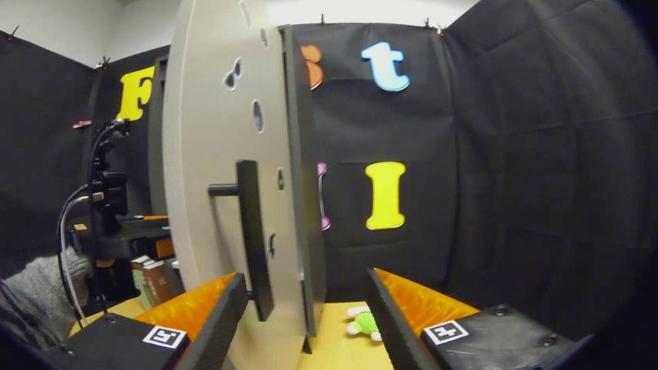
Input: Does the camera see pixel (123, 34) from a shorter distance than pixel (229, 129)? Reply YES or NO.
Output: NO
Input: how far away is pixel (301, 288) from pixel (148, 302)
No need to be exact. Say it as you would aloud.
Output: five hundred forty millimetres
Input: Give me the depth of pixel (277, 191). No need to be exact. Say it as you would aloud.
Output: three hundred thirty-eight millimetres
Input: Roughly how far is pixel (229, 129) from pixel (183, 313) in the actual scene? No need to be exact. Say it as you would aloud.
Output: one hundred fifty-four millimetres
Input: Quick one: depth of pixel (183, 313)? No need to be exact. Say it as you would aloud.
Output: eighty-seven millimetres
